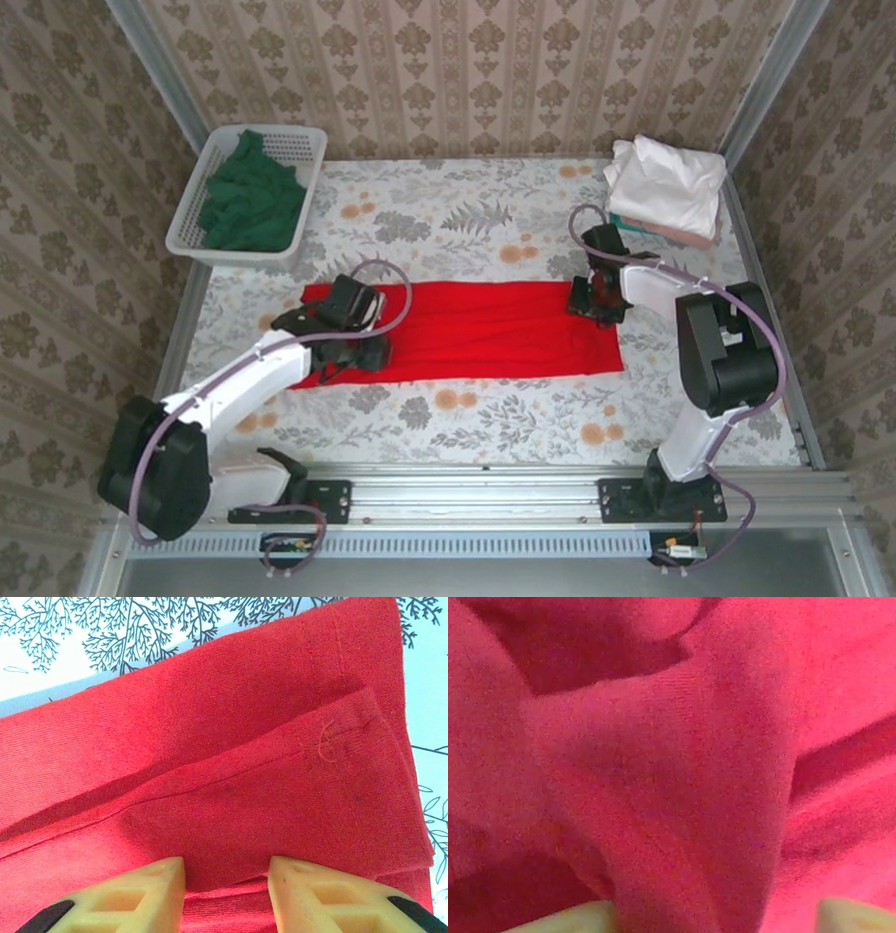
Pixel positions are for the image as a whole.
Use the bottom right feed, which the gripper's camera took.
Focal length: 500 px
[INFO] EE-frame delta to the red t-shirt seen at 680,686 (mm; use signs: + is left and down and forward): [8, -32, 40]
